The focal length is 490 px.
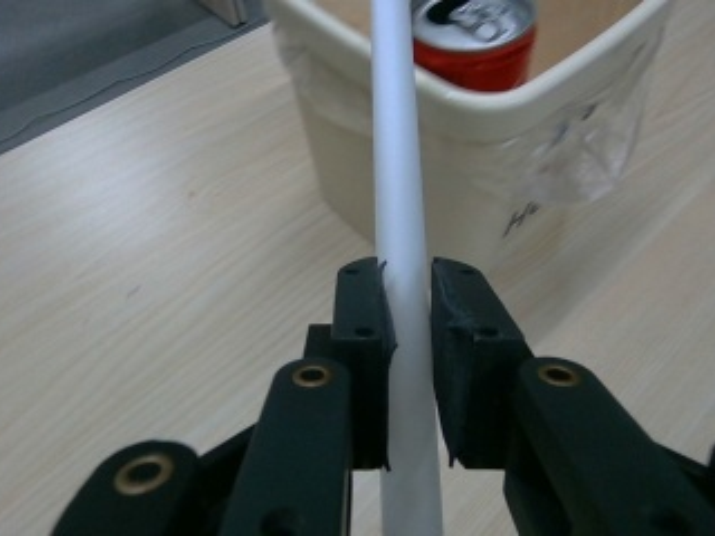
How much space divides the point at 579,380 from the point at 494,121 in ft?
0.43

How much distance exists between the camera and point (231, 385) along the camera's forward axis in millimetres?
279

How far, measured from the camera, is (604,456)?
0.178ft

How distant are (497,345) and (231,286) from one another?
26.2 cm

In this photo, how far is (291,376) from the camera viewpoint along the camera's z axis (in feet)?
0.23

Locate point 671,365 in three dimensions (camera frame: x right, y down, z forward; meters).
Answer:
(0.177, 0.055, 0.267)

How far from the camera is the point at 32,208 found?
0.37 meters

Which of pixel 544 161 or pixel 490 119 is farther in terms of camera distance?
pixel 544 161

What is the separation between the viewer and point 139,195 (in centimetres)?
36.6

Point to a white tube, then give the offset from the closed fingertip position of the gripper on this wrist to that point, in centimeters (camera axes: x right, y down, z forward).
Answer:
(396, 168), offset (-0.3, -3.1, 0.3)

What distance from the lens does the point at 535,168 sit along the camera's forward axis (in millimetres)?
218

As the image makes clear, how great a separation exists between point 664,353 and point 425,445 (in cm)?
24.4

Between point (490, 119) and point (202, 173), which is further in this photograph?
point (202, 173)

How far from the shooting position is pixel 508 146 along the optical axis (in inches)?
7.58

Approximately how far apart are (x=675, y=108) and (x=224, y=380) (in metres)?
0.40

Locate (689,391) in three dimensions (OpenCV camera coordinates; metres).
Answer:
(0.181, 0.068, 0.258)

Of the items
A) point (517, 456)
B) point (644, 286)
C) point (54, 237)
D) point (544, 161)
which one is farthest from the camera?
point (54, 237)

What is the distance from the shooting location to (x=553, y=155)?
0.22m
